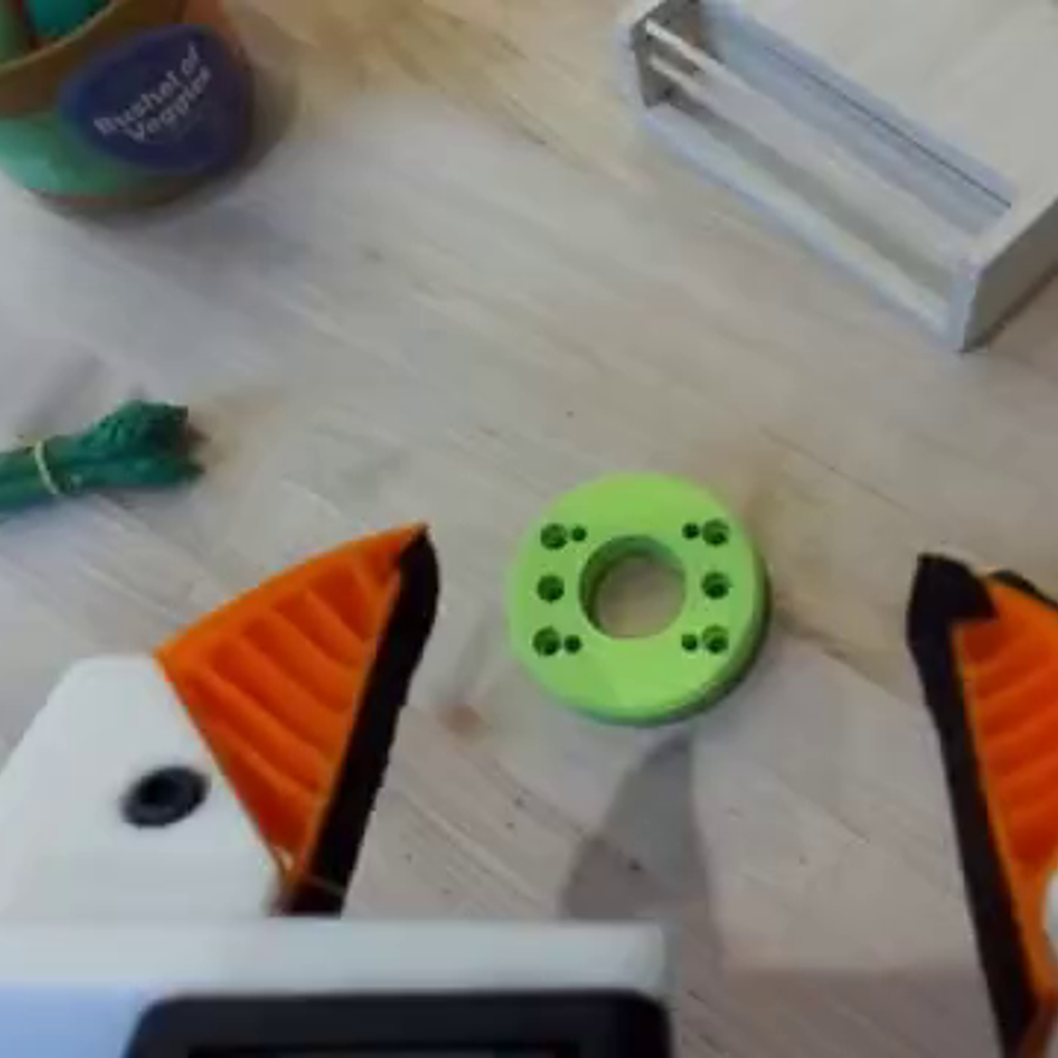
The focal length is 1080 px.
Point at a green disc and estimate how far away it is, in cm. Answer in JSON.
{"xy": [650, 677], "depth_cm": 35.4}
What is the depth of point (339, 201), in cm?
47.9
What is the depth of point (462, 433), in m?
0.424
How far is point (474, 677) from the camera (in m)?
0.384
